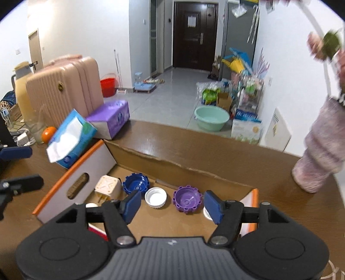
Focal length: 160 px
The photo places the cardboard box @ (x=179, y=168) at a depth of 29.0 cm.
In this photo, of the purple cap @ (x=187, y=198) and the brown worktop @ (x=194, y=151), the one closer to the camera is the purple cap.
From the lens, the blue tissue pack @ (x=71, y=140) is about 32.8 cm away.
In camera coordinates, the white cap @ (x=155, y=197) has a depth of 29.6 cm.
The z-distance from the camera to the point at (x=216, y=99) is 215.3 cm.
In camera coordinates, the point at (x=219, y=259) has a depth of 4.5 cm.
From the camera's viewpoint, the closer of the point at (x=179, y=92) and the point at (x=123, y=34) is the point at (x=123, y=34).
